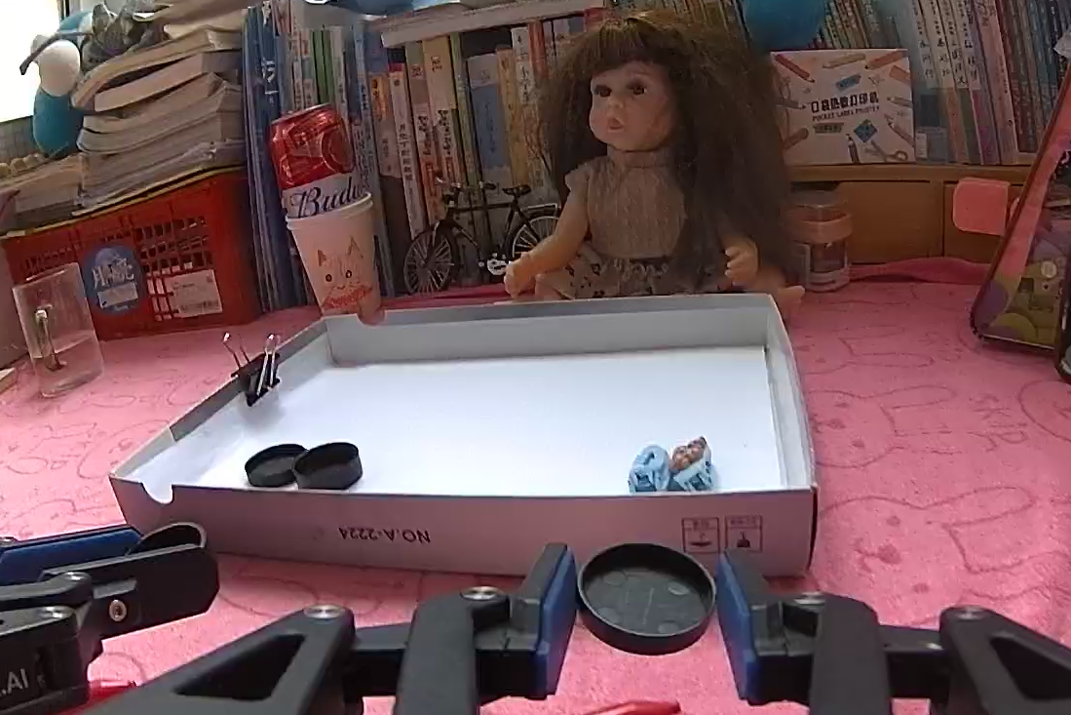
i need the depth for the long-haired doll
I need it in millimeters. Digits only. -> 491
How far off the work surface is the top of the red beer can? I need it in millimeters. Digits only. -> 171
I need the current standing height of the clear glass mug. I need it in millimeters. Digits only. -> 94
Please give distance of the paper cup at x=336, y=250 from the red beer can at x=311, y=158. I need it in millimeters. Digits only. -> 80
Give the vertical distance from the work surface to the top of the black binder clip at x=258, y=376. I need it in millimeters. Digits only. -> 37
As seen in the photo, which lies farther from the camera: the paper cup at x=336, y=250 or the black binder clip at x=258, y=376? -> paper cup
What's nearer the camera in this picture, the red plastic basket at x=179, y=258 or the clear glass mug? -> clear glass mug
